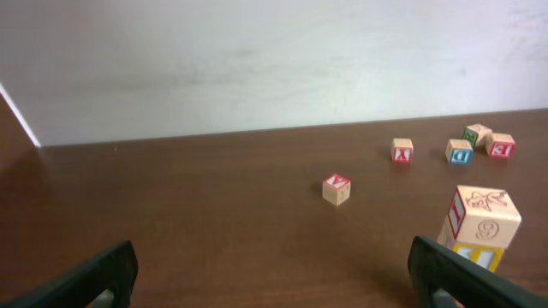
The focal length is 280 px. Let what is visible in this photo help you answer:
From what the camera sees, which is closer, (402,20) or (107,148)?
(402,20)

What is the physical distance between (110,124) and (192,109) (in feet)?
0.645

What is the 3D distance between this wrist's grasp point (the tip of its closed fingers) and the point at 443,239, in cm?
19.1

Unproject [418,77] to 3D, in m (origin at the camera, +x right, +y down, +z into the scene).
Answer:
(0.304, -0.165, 0.587)

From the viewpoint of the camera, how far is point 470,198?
0.626 feet

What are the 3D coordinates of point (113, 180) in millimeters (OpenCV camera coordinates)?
(-299, 48, 511)

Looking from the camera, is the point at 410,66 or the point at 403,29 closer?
the point at 403,29

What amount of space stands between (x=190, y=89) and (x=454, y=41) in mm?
547

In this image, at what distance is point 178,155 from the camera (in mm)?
573

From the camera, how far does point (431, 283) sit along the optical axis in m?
0.082

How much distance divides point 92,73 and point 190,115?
0.698 feet

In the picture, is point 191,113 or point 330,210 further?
point 191,113

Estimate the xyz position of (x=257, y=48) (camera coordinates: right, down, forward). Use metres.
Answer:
(-0.035, -0.212, 0.552)

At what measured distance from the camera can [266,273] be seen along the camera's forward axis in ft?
1.064

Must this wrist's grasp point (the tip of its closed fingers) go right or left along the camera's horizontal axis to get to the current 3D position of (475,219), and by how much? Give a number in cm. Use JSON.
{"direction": "right", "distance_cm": 13.3}

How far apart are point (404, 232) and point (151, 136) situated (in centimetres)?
55.8

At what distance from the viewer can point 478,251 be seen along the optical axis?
195 mm

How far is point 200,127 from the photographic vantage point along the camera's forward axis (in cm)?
63.8

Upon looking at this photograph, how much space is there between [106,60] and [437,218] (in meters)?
0.654

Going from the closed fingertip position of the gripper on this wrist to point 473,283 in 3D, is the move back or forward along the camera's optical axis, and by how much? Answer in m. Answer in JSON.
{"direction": "back", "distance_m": 0.028}

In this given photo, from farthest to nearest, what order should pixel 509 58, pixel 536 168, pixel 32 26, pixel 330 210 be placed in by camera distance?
pixel 509 58, pixel 32 26, pixel 536 168, pixel 330 210

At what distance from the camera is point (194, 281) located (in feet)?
1.055

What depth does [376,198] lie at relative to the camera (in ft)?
1.370

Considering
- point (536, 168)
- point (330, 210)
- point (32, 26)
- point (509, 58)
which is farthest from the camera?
point (509, 58)

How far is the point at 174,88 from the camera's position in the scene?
590mm

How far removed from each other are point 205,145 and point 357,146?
1.036ft

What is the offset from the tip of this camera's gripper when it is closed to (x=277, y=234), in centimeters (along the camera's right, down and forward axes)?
(0.5, 7.4, 27.8)
